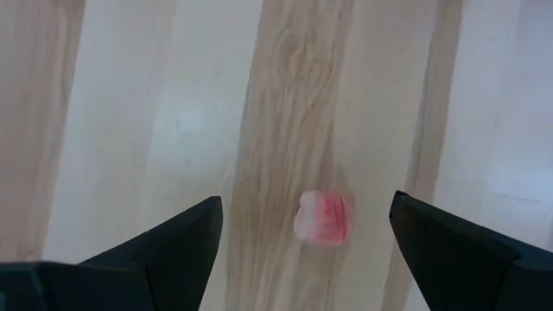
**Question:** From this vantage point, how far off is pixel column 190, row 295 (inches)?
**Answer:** The camera is 3.1 inches from pixel column 190, row 295.

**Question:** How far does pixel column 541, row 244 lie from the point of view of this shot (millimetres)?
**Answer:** Roughly 152 millimetres from the viewpoint.

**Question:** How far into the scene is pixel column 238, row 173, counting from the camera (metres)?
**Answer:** The camera is 0.145 metres from pixel column 238, row 173.

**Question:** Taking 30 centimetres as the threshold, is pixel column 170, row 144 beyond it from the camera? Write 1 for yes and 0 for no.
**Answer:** 0

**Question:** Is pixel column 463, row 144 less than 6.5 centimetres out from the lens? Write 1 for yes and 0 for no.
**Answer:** 0

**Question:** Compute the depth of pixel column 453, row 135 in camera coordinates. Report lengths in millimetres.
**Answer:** 148 millimetres, roughly.

